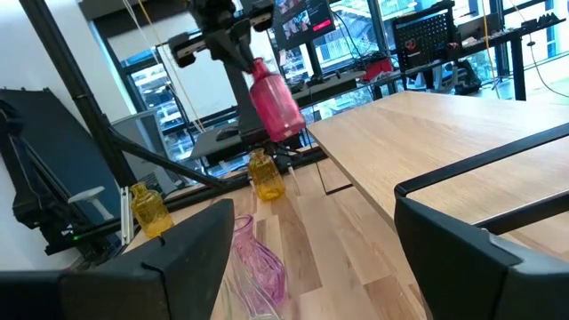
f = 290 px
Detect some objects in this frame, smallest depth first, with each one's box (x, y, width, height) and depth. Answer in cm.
- purple glass vase: [232, 215, 53, 91]; 42.7 cm
- amber glass bottle: [131, 182, 42, 56]; 62.1 cm
- black computer mouse: [288, 81, 16, 12]; 123.6 cm
- computer monitor: [242, 0, 93, 50]; 134.8 cm
- computer monitor: [112, 110, 69, 85]; 187.7 cm
- computer monitor: [457, 13, 44, 28]; 247.3 cm

